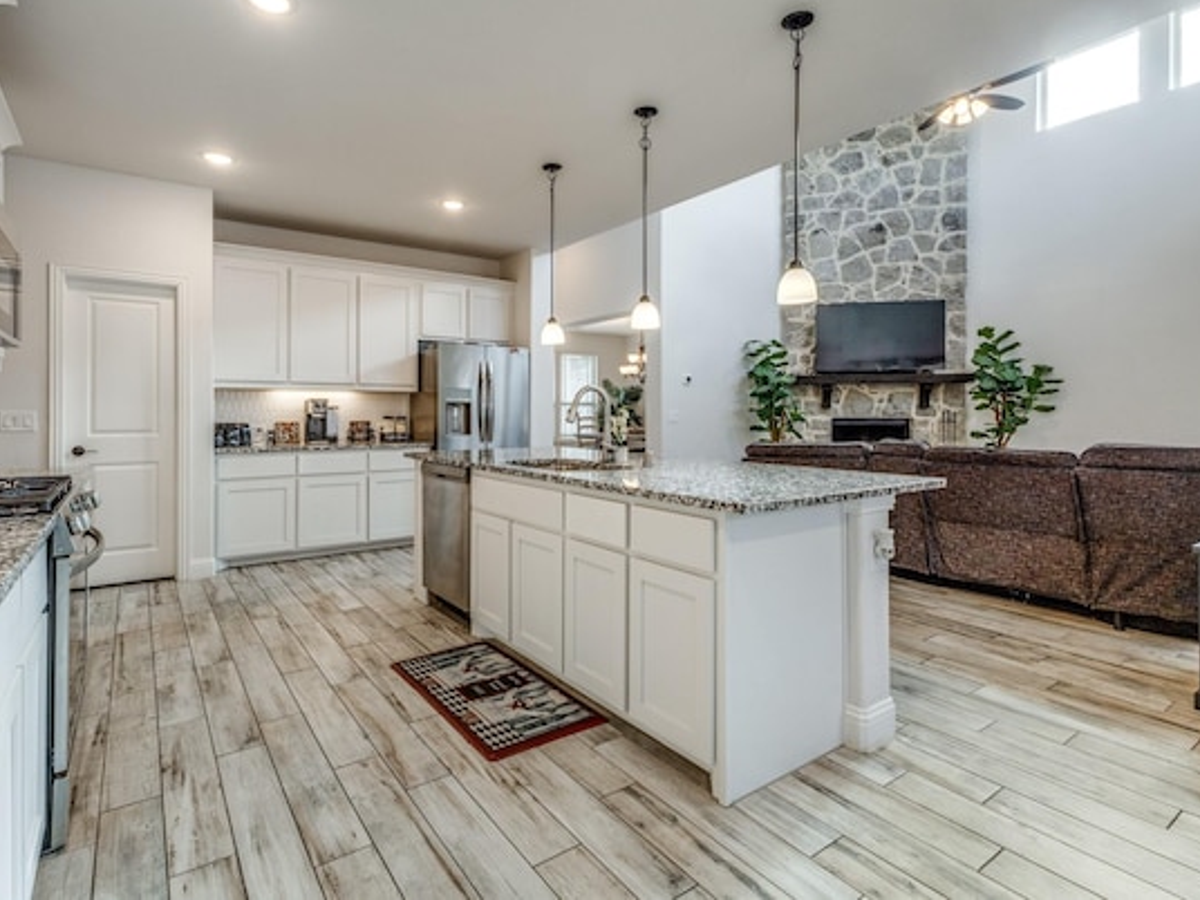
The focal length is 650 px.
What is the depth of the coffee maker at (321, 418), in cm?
531.2
